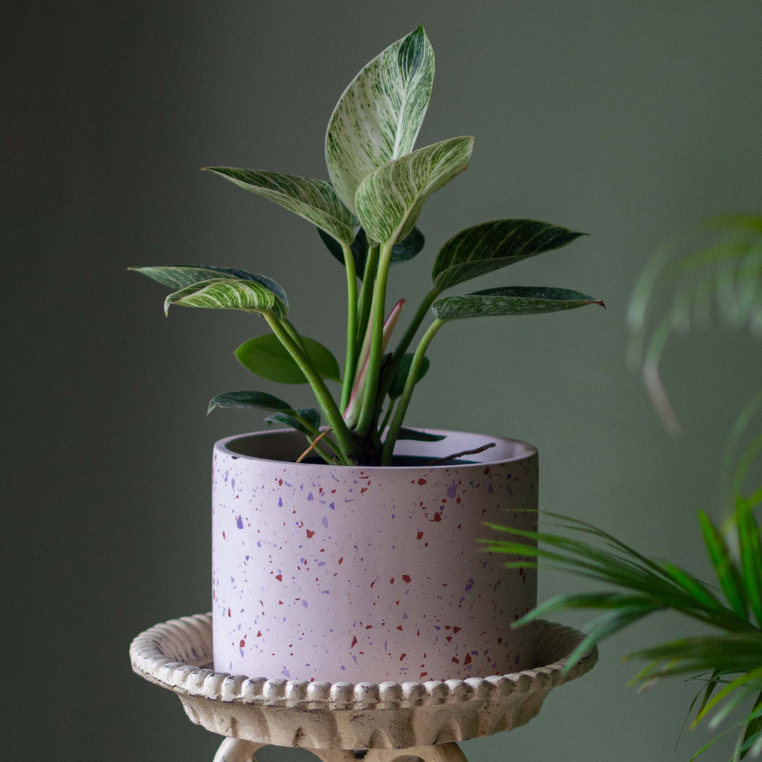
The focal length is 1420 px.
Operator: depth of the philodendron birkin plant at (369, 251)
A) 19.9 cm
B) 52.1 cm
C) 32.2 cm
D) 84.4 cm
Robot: D) 84.4 cm
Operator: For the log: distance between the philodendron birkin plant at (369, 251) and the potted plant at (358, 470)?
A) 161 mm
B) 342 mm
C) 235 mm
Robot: A) 161 mm
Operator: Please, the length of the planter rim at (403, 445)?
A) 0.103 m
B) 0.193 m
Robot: B) 0.193 m
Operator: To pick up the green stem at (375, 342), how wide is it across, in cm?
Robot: 0.7 cm.
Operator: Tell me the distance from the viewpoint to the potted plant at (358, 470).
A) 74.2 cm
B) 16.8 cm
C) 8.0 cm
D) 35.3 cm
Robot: A) 74.2 cm
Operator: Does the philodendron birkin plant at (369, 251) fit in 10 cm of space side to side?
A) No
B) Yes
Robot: A) No
